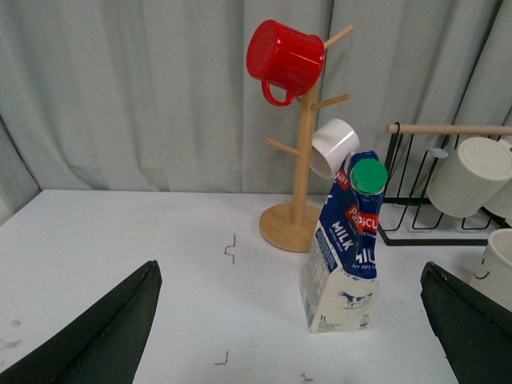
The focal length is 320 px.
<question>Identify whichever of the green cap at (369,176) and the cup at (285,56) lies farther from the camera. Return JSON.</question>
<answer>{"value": "cup"}</answer>
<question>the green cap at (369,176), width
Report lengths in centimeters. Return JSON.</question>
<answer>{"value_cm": 3.0}</answer>
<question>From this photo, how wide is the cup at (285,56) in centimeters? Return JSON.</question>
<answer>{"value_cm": 9.0}</answer>
